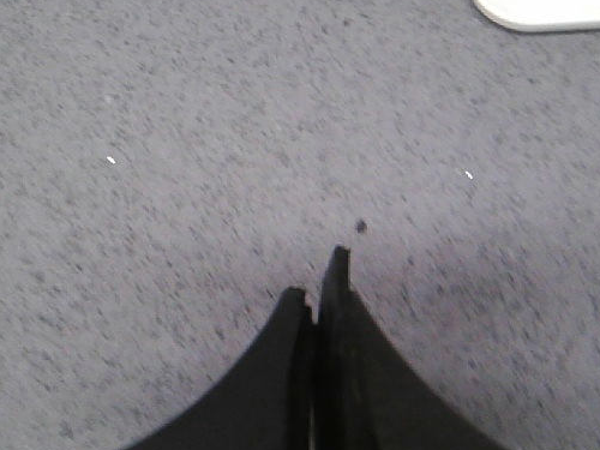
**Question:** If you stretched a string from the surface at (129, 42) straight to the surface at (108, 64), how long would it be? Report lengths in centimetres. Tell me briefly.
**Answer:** 1.8 centimetres

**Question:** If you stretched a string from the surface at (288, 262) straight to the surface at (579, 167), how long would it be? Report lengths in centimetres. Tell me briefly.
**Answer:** 15.0 centimetres

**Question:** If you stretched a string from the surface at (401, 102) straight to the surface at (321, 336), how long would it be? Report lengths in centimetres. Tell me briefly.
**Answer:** 21.4 centimetres

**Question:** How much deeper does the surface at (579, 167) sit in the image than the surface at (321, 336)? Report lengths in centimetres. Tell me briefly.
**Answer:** The surface at (579, 167) is farther by 16.4 centimetres.

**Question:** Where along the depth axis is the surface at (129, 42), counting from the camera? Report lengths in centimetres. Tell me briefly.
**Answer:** Roughly 35.0 centimetres.

